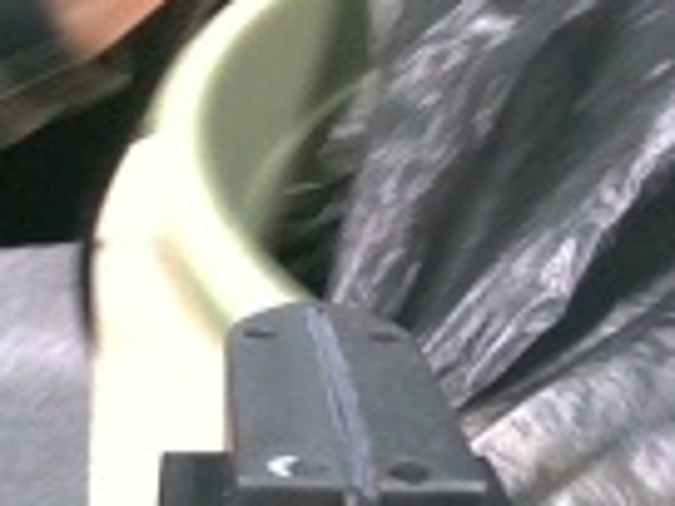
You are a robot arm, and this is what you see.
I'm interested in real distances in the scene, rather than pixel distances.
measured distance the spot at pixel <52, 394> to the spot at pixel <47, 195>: 0.3 metres
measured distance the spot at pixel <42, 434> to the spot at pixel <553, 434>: 1.3 metres
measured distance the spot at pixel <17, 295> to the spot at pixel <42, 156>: 0.4 metres
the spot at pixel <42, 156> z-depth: 1.4 metres
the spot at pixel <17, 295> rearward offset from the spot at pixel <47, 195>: 0.2 metres
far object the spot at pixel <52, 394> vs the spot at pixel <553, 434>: The spot at pixel <52, 394>
